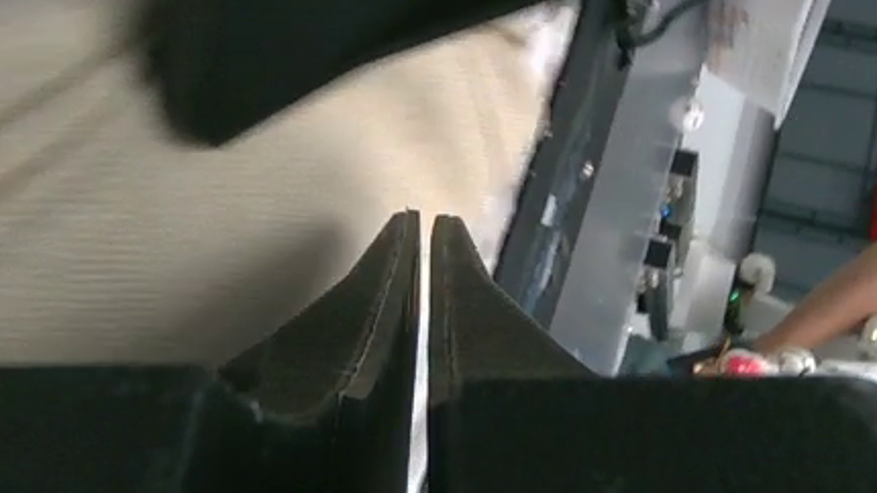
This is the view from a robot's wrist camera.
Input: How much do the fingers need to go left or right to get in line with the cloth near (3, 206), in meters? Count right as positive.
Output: -0.047
